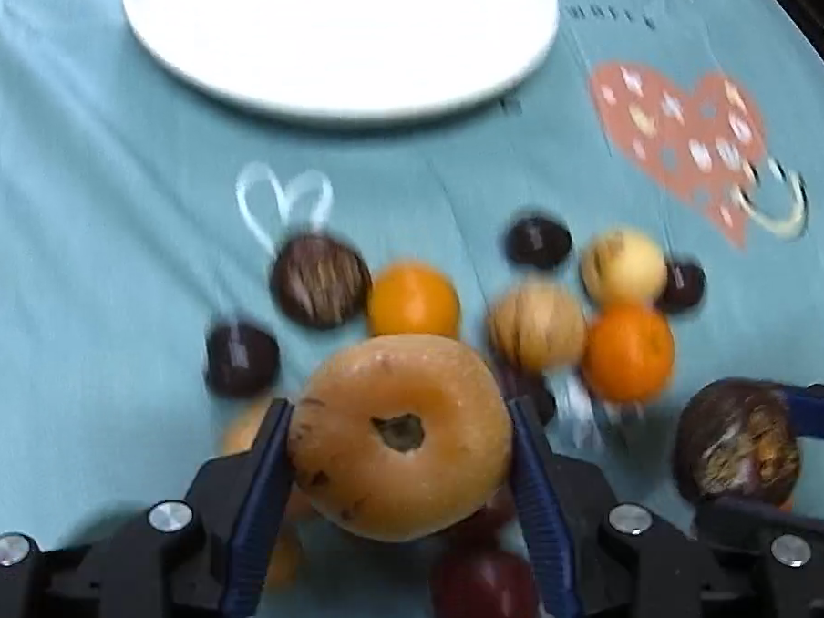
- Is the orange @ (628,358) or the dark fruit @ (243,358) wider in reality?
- The orange
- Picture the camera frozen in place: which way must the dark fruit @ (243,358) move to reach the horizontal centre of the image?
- Right
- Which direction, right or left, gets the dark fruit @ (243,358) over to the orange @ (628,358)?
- Right
